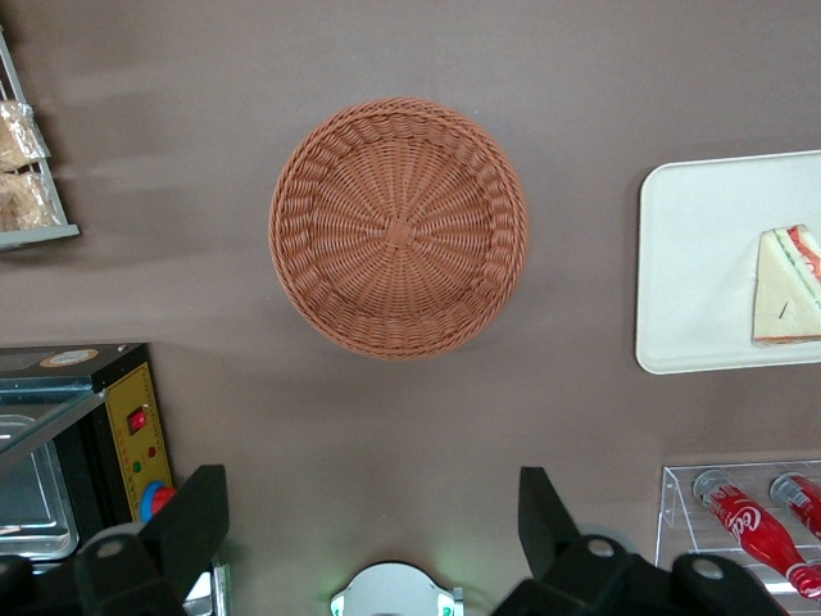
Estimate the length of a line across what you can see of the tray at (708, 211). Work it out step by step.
True span ~ 26.4 cm
Opposite edges: (728, 159), (728, 367)
Apparent span = 367 - 159 = 208 px
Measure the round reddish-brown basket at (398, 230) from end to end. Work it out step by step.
True span ~ 29.0 cm
Opposite edges: (398, 99), (398, 358)
Apparent span = 358 - 99 = 259 px
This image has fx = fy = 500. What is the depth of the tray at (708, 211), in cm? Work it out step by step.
Distance from the camera = focal length * true span / apparent span = 500 * 26.4 / 208 = 63.5 cm
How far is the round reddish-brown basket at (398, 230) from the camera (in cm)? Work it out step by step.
Distance from the camera = focal length * true span / apparent span = 500 * 29.0 / 259 = 56.0 cm
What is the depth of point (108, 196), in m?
0.61
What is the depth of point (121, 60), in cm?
57.2
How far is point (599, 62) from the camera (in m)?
0.56
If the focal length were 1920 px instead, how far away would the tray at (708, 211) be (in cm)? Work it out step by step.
Distance from the camera = focal length * true span / apparent span = 1920 * 26.4 / 208 = 243.7 cm
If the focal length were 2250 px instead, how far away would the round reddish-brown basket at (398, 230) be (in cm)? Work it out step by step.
Distance from the camera = focal length * true span / apparent span = 2250 * 29.0 / 259 = 251.9 cm
